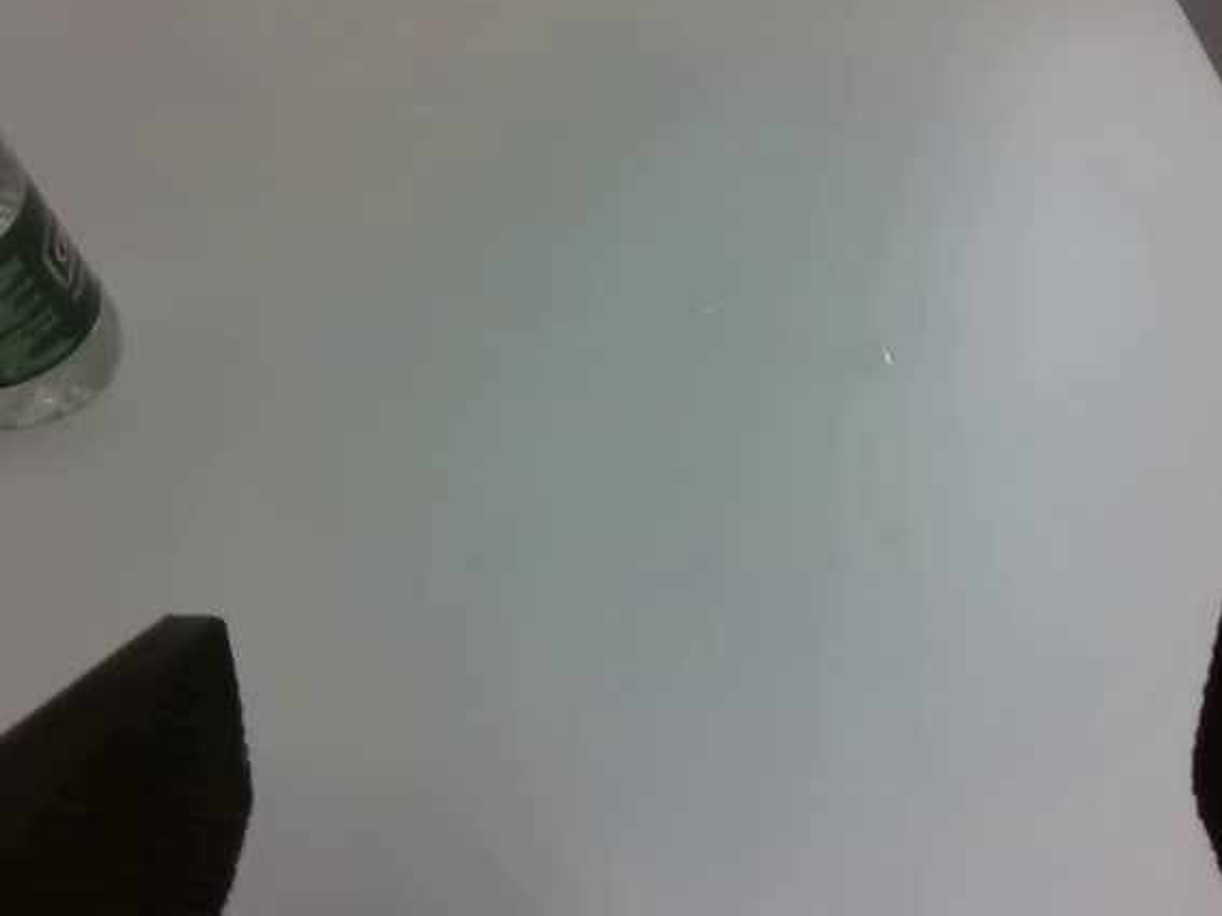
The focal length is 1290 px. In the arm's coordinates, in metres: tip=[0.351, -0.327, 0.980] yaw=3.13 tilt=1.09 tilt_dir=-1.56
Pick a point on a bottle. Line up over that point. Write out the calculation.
Bottle: at (59, 324)
Where the gripper would land: below the picture
Error right in the picture ≈ -0.207 m
Error up in the picture ≈ 0.232 m
Picture right, in the arm's axes = (cos(yaw), sin(yaw)) = (cos(3.13), sin(3.13)) = (-1.000, 0.012)
Picture up, in the arm's axes = (-sin(yaw), cos(yaw)) = (-0.012, -1.000)
Move = error right × picture right + error up × picture up = -0.207 × (-1.000, 0.012) + 0.232 × (-0.012, -1.000) = (0.204, -0.234) m
Goal = tip + move = (0.351, -0.327) + (0.204, -0.234) = (0.555, -0.561) m
Distance to move = √(0.204² + (-0.234)²) = 0.310 m
Lined up before the move (within 0.02 m)? 0.310 ≥ 0.02, so no
